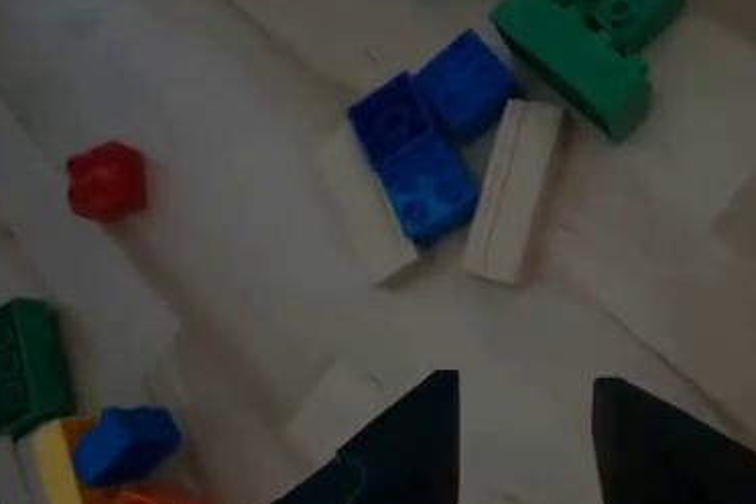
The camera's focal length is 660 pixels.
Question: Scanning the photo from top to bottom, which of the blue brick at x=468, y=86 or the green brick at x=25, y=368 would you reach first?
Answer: the blue brick

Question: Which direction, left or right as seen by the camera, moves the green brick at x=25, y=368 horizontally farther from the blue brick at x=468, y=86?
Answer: left

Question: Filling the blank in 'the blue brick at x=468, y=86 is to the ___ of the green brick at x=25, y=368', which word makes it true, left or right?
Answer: right

